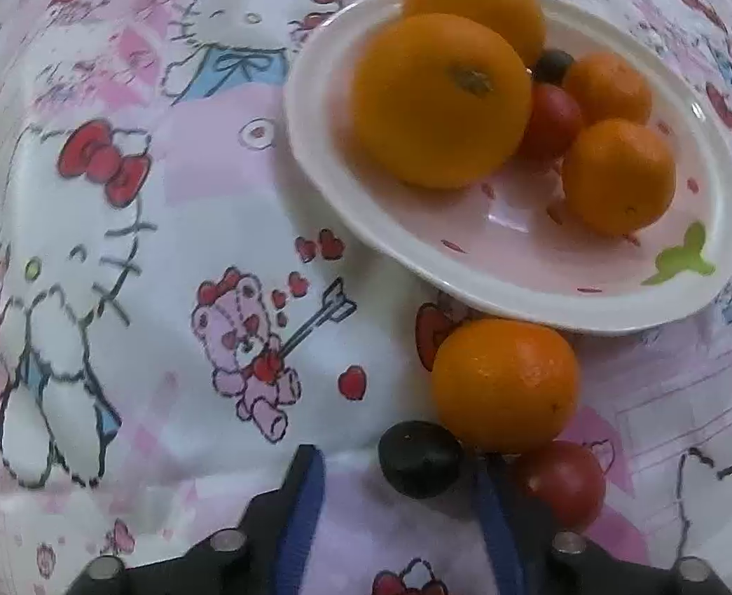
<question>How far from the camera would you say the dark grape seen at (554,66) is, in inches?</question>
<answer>6.9in.</answer>
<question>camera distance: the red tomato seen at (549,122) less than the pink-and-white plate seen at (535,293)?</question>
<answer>No.</answer>
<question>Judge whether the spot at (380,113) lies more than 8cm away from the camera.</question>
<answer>Yes.</answer>
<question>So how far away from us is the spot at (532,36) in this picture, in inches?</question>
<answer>5.8in.</answer>
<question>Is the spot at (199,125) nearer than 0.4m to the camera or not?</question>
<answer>Yes.</answer>
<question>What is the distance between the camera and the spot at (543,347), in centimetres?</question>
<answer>10.4cm.</answer>
